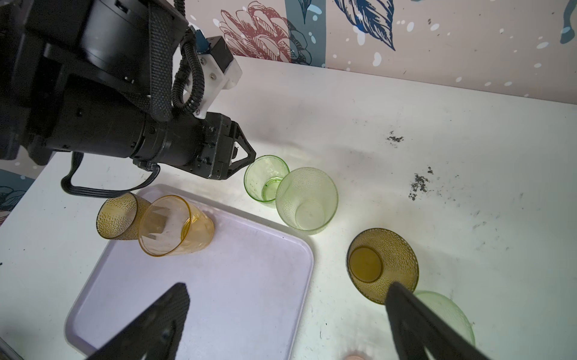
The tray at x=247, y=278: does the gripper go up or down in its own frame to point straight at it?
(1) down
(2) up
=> 1
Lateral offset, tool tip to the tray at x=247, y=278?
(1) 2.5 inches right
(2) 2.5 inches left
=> 2
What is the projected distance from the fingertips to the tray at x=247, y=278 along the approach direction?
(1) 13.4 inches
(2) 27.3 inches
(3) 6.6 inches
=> 3
